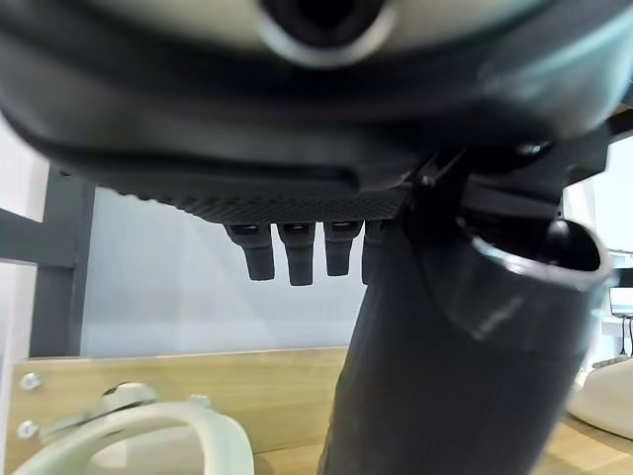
Question: Quick one: depth of the spot at pixel column 260, row 72 (centimeters)? Use a full sentence.
Answer: From the viewpoint of this photo, the spot at pixel column 260, row 72 is 4.7cm away.

Question: Estimate how far from the lens the spot at pixel column 149, row 34 is. Measure in centimeters. Use a full sentence.
Answer: The camera sees the spot at pixel column 149, row 34 at a depth of 4.2cm.

Question: The spot at pixel column 418, row 402 to the spot at pixel column 182, row 431, how far (centimeters)? Use a full sentence.
Answer: A straight line from the spot at pixel column 418, row 402 to the spot at pixel column 182, row 431 would be 16.5cm long.

Question: How far away from the viewer does the spot at pixel column 221, row 130 sit (centimeters)? Use a full sentence.
Answer: The spot at pixel column 221, row 130 has a depth from the camera of 5.2cm.

